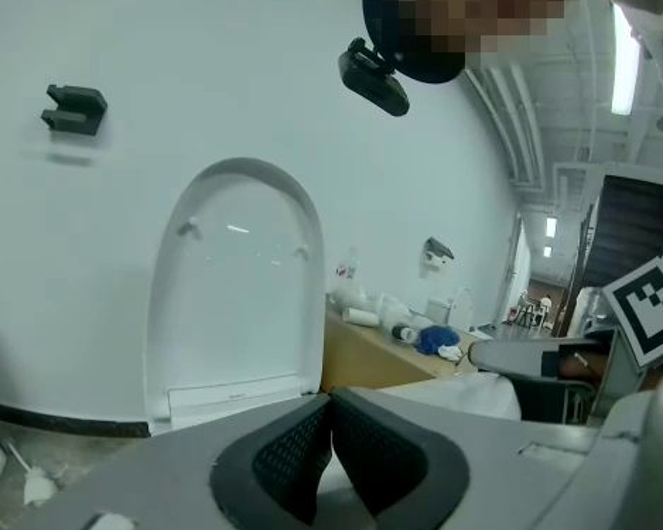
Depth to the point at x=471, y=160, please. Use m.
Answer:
1.522 metres.
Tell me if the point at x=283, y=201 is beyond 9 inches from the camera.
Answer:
Yes.
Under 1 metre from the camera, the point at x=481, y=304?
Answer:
No.
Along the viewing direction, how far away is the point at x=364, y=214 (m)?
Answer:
0.915 metres.
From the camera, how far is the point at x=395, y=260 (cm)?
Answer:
109.4 centimetres.
